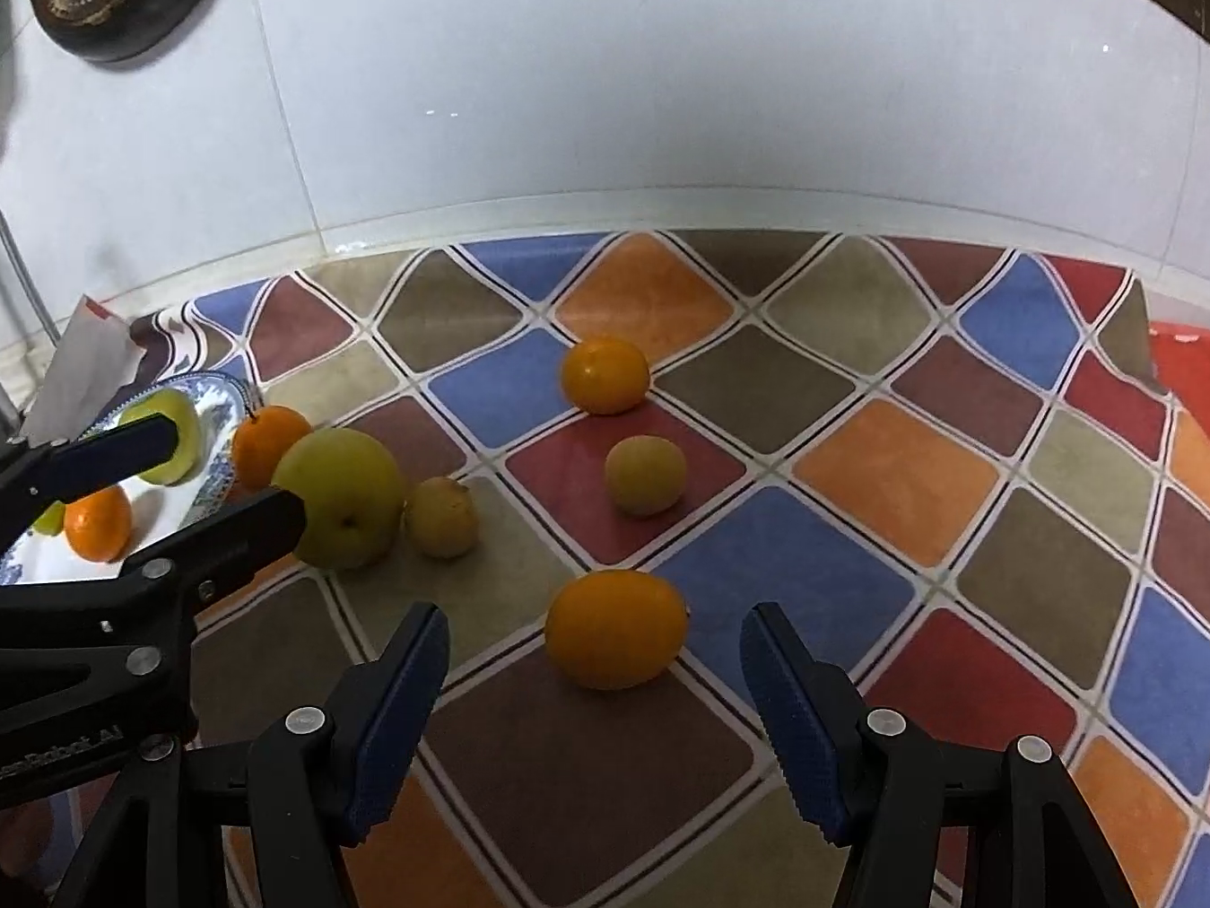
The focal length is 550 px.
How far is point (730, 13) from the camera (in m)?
0.196
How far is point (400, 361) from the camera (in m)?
0.283
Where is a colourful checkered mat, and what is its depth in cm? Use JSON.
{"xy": [901, 473], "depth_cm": 19.2}
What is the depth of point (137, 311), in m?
0.338
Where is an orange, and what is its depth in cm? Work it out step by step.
Pixel: (614, 630)
Opposite edges: (544, 630), (687, 630)
Apparent span = 687 - 544 = 143 px
True span ≈ 3.8 cm
Distance from the camera = focal length × true span / apparent span = 550 × 3.8 / 143 = 14.6 cm
